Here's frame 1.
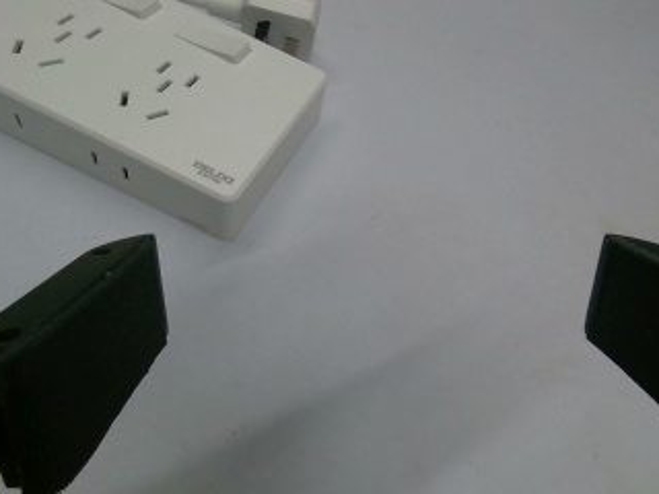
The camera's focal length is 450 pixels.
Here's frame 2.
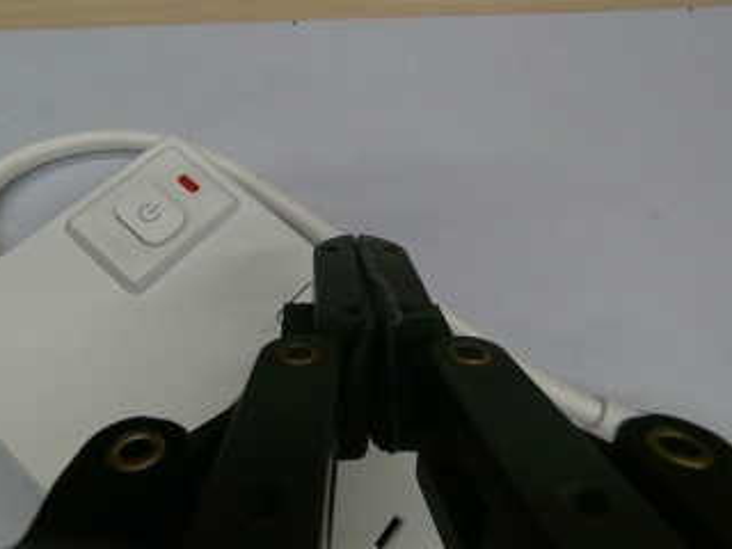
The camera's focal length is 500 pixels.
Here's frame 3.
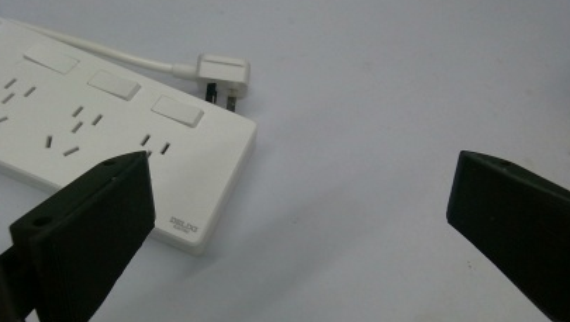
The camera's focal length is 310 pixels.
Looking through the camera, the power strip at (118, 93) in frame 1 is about 0.165 m away.
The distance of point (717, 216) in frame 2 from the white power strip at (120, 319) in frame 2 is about 0.215 m.
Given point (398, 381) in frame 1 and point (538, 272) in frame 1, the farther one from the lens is point (538, 272) in frame 1.
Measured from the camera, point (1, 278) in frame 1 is 0.145 m away.
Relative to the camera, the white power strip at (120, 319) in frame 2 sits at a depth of 0.116 m.
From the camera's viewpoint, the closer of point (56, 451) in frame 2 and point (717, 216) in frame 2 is point (56, 451) in frame 2.
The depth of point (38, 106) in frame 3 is 0.173 m.
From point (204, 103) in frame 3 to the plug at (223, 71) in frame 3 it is 0.025 m.
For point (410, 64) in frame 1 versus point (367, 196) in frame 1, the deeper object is point (410, 64) in frame 1.
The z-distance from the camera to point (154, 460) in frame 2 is 0.056 m.
